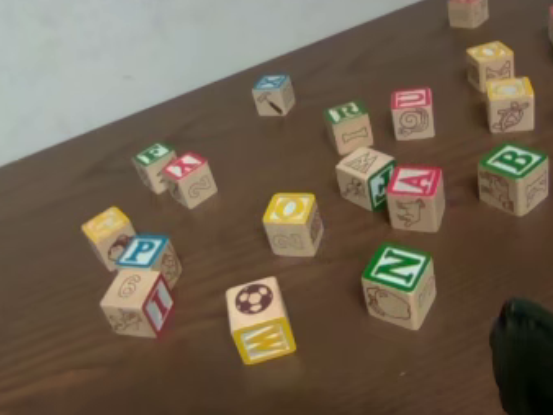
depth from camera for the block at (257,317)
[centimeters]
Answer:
It's about 27.9 centimeters away.
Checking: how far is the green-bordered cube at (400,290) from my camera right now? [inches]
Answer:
Roughly 10.6 inches from the viewpoint.
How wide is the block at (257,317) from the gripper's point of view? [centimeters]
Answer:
About 3.1 centimeters across.
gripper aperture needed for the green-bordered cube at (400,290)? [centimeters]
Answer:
Best guess: 4.1 centimeters.
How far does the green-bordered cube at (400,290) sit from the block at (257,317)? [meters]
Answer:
About 0.075 meters, straight-line.
